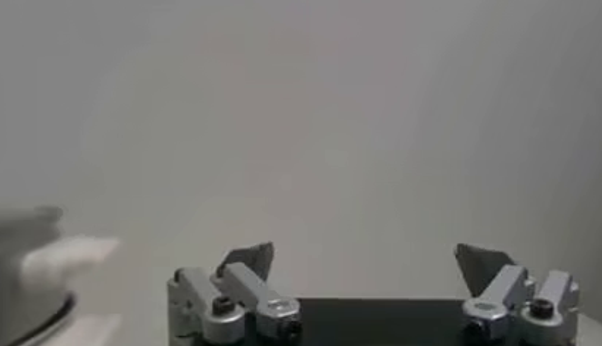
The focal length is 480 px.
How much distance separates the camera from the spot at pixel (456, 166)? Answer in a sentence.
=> The spot at pixel (456, 166) has a depth from the camera of 62.3 centimeters.
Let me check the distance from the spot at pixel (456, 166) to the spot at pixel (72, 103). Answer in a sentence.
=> Measured point to point, the spot at pixel (456, 166) and the spot at pixel (72, 103) are 50.5 centimeters apart.
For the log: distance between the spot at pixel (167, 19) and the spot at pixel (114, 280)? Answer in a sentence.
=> The vector from the spot at pixel (167, 19) to the spot at pixel (114, 280) has a length of 34.2 centimeters.
